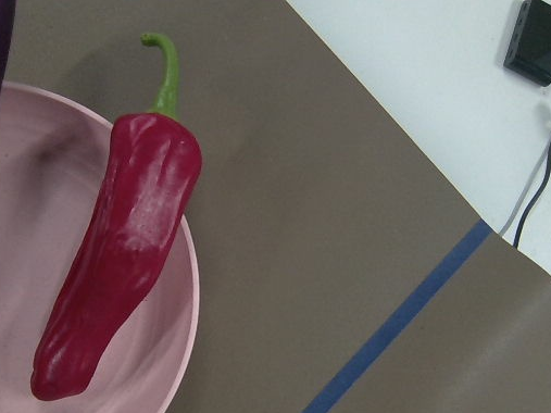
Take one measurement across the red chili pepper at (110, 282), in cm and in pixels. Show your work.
Real size ≈ 15.1 cm
Endpoints: (73, 394), (176, 87)
Size in pixels = √((176 - 73)² + (394 - 87)²) = 324 px
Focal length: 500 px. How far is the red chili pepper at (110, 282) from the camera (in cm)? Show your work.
Distance from the camera = focal length × real size / size in pixels = 500 × 15.1 / 324 = 23.3 cm
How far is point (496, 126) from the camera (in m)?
0.442
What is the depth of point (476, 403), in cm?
29.0
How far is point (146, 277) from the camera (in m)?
0.217
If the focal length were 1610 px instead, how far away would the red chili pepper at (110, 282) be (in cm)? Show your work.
Distance from the camera = focal length × real size / size in pixels = 1610 × 15.1 / 324 = 75.0 cm
